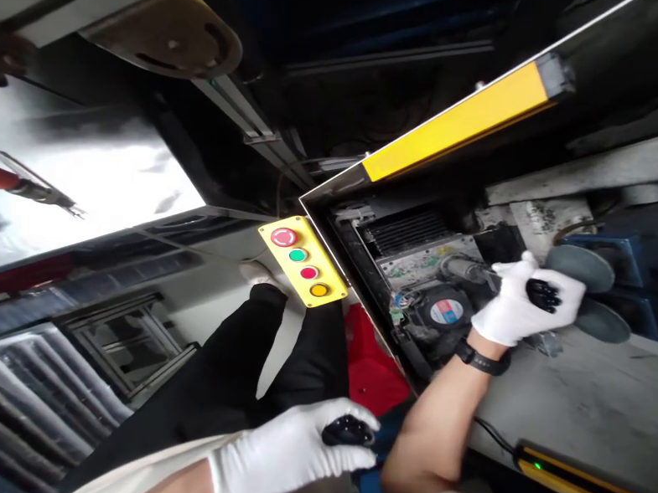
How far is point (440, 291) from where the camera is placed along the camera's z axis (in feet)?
1.262

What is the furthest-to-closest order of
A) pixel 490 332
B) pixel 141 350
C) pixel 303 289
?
pixel 141 350, pixel 303 289, pixel 490 332

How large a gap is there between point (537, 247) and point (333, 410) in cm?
51.0

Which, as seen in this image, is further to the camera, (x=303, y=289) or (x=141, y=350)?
(x=141, y=350)

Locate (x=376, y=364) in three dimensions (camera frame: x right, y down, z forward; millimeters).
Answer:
(162, 524, 849)

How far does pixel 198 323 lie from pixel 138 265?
0.496 metres

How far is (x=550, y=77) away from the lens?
0.130 m

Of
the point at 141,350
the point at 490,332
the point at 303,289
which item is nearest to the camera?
the point at 490,332

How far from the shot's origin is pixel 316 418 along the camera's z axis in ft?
0.861

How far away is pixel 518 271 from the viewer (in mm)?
257

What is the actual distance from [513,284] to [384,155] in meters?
0.226

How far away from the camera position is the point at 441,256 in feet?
1.537

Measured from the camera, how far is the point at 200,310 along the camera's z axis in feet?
4.338

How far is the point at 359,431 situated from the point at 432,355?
394 mm

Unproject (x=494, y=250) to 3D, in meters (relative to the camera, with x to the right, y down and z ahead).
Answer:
(0.375, 0.010, 0.539)

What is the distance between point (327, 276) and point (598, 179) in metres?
0.421

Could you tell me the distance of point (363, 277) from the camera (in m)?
0.531

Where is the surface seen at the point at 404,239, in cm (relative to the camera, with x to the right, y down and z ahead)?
(15.5, -1.8, 51.6)

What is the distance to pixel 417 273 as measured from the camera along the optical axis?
476mm

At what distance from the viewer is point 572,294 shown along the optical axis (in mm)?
229

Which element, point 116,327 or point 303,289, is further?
point 116,327

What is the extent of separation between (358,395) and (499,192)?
0.921 m
